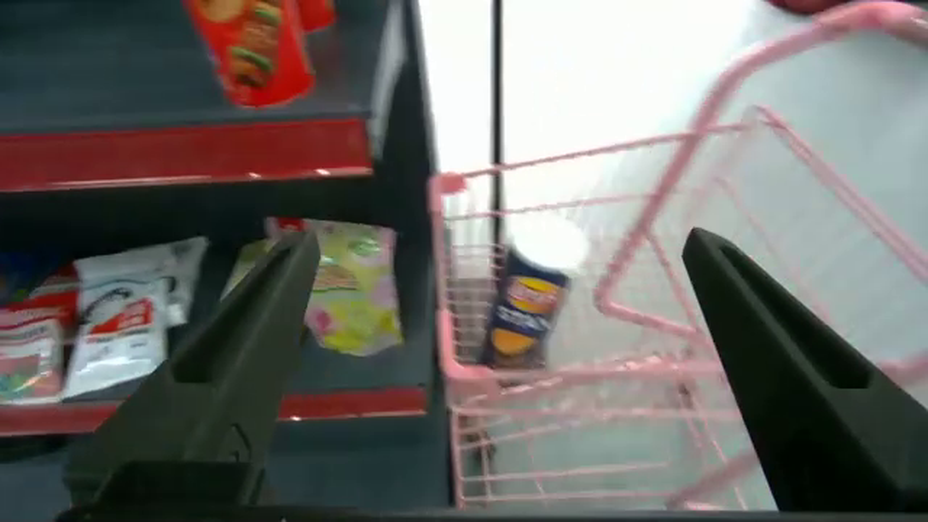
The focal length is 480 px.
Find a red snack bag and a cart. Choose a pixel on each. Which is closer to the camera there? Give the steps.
Red snack bag: at (250, 28), depth ≈ 31.0 cm
Cart: at (606, 429), depth ≈ 111.6 cm
Comparison: 31.0 < 111.6
Closer: red snack bag
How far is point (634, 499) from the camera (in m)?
1.014
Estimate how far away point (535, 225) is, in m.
0.418
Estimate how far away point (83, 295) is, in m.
0.721
